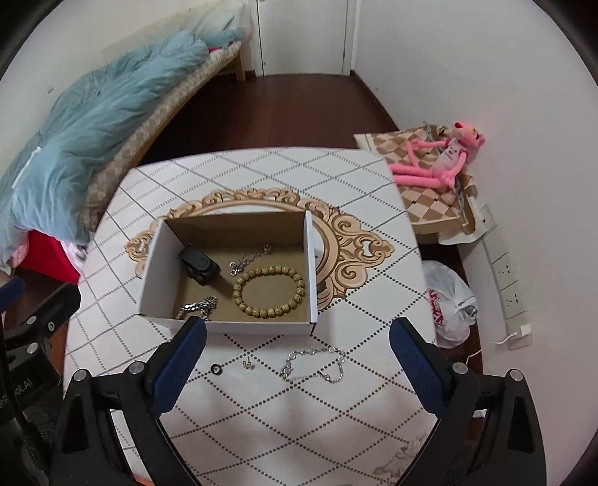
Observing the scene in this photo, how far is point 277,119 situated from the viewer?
49.75 inches

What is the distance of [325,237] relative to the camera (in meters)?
0.310

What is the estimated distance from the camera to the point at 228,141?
3.794ft

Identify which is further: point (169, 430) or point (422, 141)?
point (422, 141)

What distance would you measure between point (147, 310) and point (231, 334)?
0.099m

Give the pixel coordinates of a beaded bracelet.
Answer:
(269, 295)

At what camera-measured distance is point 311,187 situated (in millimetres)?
354

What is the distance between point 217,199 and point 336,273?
0.715 feet

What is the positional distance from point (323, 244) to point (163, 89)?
33.70 inches

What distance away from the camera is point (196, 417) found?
196 millimetres

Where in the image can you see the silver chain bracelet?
(314, 365)

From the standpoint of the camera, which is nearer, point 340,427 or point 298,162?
point 340,427

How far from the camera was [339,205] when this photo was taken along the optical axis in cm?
33.6

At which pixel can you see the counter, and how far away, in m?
(262, 411), 0.204 m

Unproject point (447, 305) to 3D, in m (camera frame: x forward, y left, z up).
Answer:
(0.509, -0.398, -0.137)

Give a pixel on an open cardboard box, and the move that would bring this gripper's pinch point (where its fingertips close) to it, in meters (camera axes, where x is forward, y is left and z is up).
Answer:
(150, 277), offset (0.083, 0.161, 0.012)

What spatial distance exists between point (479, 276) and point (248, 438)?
0.768 m

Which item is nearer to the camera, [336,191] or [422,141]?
[336,191]

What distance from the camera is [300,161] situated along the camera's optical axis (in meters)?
0.387

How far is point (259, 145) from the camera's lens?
1120 mm

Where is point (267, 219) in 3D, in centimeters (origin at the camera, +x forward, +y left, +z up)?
(25.2, 3.3, 3.8)
